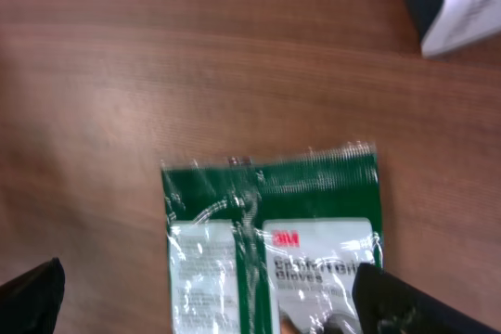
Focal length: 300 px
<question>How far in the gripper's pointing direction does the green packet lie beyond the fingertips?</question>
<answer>8.2 cm</answer>
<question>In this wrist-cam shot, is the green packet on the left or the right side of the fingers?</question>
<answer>right</answer>
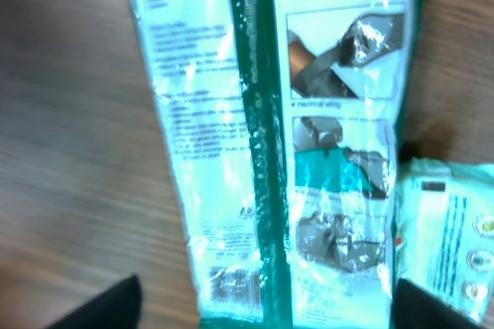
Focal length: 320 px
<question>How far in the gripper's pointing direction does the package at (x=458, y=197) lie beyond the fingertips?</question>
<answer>6.4 cm</answer>
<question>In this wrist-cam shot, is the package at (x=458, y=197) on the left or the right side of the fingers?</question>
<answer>right</answer>
